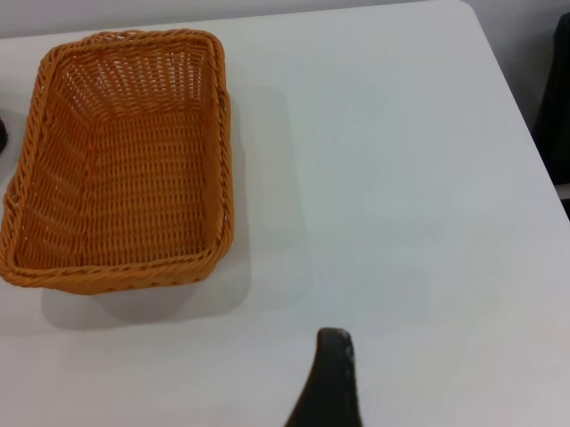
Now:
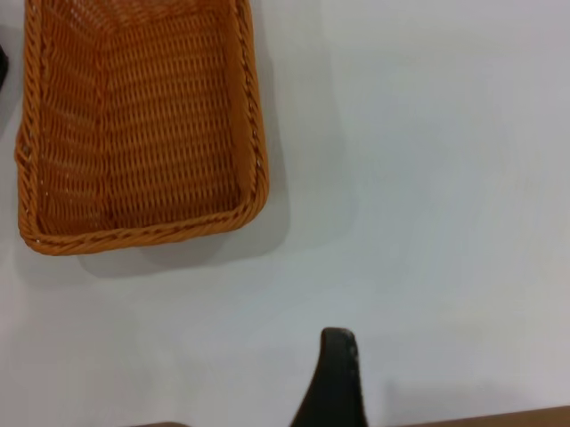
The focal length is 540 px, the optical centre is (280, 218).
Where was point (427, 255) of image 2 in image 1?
[374, 320]
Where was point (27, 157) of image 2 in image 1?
[14, 203]
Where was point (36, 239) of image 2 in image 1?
[10, 271]
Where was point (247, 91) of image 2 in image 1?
[221, 160]
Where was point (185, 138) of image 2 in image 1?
[161, 207]
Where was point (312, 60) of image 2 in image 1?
[280, 152]
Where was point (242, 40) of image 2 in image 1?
[221, 123]
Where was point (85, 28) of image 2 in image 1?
[83, 113]
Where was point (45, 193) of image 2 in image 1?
[25, 237]
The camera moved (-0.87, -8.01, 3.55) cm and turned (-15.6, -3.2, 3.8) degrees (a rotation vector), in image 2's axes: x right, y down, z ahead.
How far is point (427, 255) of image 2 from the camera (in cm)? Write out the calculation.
In image 1: (374, 320)
Lens distortion: small
Without the rotation = (374, 320) rotated by (15.6, 3.2, -3.8) degrees = (406, 165)
Disparity in y = 165 − 255 = -90 px
Pixels from centre = 165 − 218 = -53 px
Depth = (focal length × move down − pixels from centre × move ahead) / disparity = (540 × (-8.01) − (-53) × 3.55) / (-90) = (-4325.4 − (-188.15)) / (-90) = -4137.25 / (-90) = 46.0 cm
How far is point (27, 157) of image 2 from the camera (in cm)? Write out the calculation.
In image 1: (14, 203)
Lens distortion: small
Without the rotation = (14, 203) rotated by (15.6, 3.2, -3.8) degrees = (35, 71)
Disparity in y = 71 − 157 = -86 px
Pixels from centre = 71 − 218 = -147 px
Depth = (focal length × move down − pixels from centre × move ahead) / disparity = (540 × (-8.01) − (-147) × 3.55) / (-86) = (-4325.4 − (-521.85)) / (-86) = -3803.55 / (-86) = 44.2 cm
